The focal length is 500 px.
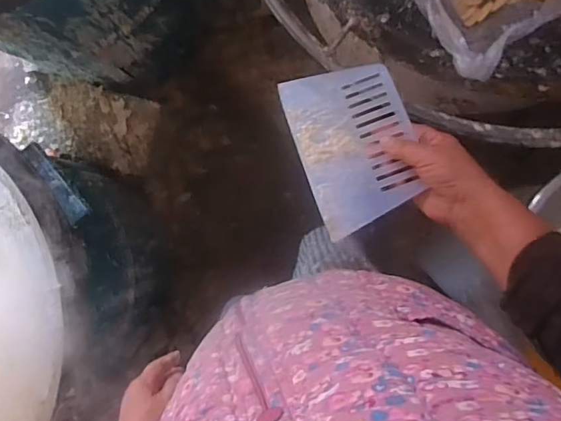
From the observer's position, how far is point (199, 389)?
348mm

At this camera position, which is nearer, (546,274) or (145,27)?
(546,274)

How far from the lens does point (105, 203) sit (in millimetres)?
1001

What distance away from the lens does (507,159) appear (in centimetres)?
128.7

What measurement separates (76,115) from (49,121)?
75 millimetres

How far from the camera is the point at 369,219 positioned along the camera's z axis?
50.2cm

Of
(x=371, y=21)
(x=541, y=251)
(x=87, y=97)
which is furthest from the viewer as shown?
(x=87, y=97)

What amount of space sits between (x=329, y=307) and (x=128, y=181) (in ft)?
3.302

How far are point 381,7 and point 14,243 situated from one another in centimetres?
55.3

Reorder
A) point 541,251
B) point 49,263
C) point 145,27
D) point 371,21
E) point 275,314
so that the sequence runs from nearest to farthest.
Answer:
1. point 275,314
2. point 541,251
3. point 371,21
4. point 49,263
5. point 145,27

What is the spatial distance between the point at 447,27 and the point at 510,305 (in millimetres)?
260

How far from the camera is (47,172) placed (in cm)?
80.5

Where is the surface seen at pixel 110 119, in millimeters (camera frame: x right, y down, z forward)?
(-430, -229, 1220)

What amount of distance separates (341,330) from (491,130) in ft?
1.216

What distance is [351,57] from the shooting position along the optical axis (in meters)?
0.796

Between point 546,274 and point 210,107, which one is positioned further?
point 210,107

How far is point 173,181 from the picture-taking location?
137.5 cm

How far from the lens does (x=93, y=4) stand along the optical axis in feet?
2.812

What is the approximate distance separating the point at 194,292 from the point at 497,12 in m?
1.045

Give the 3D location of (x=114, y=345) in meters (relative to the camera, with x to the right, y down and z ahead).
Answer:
(-0.319, 0.257, 0.943)

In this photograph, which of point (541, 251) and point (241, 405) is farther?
point (541, 251)

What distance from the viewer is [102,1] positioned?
2.857 feet

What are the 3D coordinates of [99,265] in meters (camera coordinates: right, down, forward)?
(-0.320, 0.096, 0.864)
